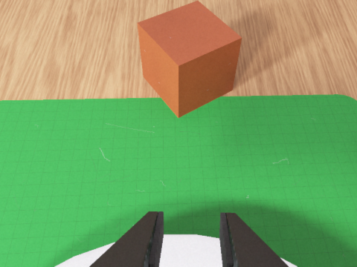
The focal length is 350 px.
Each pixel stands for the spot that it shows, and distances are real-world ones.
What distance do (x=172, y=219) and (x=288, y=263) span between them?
2.81 inches

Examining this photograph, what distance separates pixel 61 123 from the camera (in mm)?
253

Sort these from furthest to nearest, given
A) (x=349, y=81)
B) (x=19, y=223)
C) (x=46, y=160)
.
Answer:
(x=349, y=81) > (x=46, y=160) > (x=19, y=223)

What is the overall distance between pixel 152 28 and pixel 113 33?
0.09 metres

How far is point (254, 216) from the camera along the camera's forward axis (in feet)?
0.69

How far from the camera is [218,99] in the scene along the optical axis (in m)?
0.27

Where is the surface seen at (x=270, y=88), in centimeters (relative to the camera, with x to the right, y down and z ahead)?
(7.4, -3.7, 27.5)

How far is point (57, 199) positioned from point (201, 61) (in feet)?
0.41

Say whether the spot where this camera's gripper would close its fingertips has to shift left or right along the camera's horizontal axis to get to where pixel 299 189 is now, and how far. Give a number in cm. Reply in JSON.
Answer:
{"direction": "right", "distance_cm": 7.4}

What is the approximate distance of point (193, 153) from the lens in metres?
0.24

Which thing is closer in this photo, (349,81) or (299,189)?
(299,189)

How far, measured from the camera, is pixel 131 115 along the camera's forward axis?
257 millimetres

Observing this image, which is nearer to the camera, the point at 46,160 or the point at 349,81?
the point at 46,160

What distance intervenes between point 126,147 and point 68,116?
0.05 metres

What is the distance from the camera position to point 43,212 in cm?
21.2

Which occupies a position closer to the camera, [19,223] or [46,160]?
[19,223]

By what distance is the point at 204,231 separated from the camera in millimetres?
204

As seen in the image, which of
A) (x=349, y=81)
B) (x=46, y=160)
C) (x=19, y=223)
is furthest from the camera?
(x=349, y=81)

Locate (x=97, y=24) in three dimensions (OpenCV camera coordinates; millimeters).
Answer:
(-73, -99, 321)

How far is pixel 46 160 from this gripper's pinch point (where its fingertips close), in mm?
141

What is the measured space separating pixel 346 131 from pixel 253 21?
0.463 feet

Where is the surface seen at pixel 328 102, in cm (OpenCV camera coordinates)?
(11.7, -2.4, 26.5)

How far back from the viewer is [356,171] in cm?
22.9

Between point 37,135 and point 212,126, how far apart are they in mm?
122

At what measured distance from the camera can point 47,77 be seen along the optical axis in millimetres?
281

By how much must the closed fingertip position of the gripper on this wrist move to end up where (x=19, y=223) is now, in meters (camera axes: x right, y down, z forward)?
(-0.098, 0.019, 0.080)
